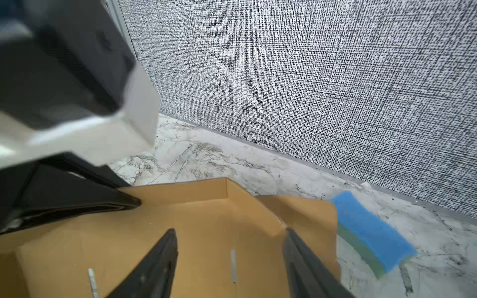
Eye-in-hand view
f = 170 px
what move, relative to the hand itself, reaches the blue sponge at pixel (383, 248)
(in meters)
right: 0.217 metres, down: 0.144 metres, forward: 0.083 metres
